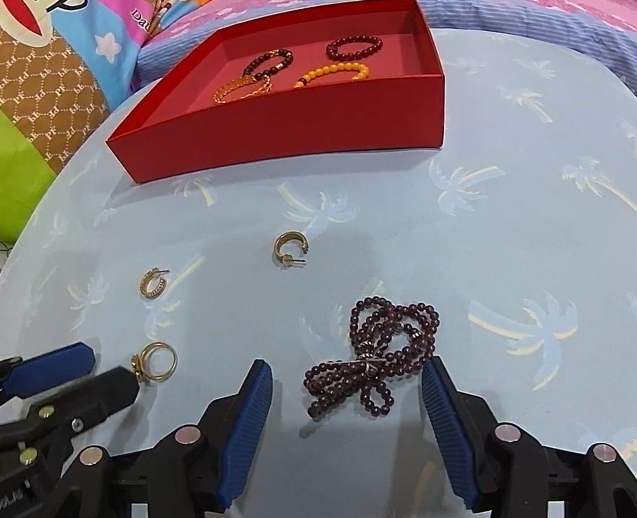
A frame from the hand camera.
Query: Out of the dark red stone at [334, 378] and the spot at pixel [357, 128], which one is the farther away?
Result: The spot at pixel [357, 128]
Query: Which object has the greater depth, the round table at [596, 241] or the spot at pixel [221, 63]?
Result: The spot at pixel [221, 63]
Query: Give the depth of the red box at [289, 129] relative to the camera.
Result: Approximately 20.1cm
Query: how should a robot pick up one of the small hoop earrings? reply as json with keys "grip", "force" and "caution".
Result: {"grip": "pinch the hoop by its curved band with the fingertips", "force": "light", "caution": "avoid bending the thin post"}
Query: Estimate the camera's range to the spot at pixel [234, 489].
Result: Approximately 7.0cm
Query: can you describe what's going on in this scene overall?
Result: a gripper with blue-padded fingers is reaching over a table covered in a pale blue palm tree print, where a bundle of dark red beads, a ring and a couple of gold-toned hoop earrings are laid out. behind them is an open red box with a few beaded and gold-toned bracelets inside. colorful fabric shows at the back.
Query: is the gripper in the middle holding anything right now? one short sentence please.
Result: it doesn't look like it's gripping anything yet, its open jaws are just on either side of the dark red beads.
